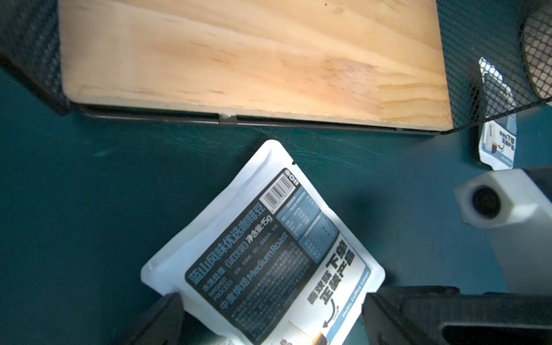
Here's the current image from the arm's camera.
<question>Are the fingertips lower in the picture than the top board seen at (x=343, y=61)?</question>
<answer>Yes.</answer>
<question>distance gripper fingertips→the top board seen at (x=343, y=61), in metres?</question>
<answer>0.145 meters from the fingertips.</answer>
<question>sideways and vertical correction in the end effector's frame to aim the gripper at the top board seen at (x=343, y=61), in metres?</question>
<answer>Move the gripper 0.050 meters to the right and 0.099 meters up.</answer>
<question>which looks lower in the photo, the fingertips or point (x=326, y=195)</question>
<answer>In the photo, the fingertips appear lower than point (x=326, y=195).</answer>
